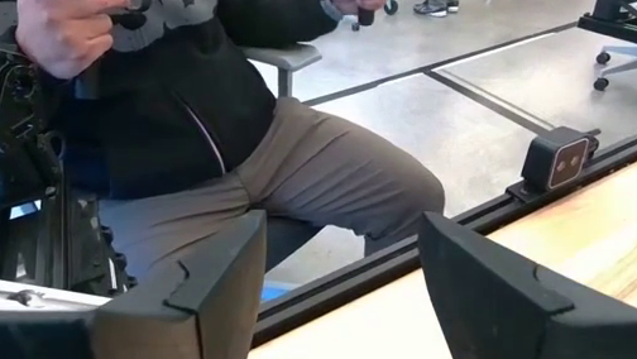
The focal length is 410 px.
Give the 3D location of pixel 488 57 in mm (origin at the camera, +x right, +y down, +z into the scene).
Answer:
(1070, -770, 2568)

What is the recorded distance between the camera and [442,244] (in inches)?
3.63

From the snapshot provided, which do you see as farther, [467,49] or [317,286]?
[467,49]

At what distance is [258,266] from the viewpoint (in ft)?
0.309

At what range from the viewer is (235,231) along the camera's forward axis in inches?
3.59

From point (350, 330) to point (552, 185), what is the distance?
0.749 ft

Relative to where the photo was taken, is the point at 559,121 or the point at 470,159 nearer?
the point at 470,159

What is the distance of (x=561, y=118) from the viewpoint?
6.451 ft

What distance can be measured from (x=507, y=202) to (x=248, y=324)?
1.143 feet

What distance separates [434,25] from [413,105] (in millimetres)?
1242

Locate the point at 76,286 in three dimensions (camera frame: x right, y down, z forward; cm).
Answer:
(-19.3, 8.5, 32.4)

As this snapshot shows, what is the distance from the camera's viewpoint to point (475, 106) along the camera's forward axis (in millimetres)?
2086

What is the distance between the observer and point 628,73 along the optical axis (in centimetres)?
228.5

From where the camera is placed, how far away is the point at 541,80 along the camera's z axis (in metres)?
2.285

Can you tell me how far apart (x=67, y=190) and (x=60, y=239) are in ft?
0.264

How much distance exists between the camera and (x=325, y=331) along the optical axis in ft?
0.956

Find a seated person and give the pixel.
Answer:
[223,99]

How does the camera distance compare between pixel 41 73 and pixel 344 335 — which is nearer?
pixel 344 335
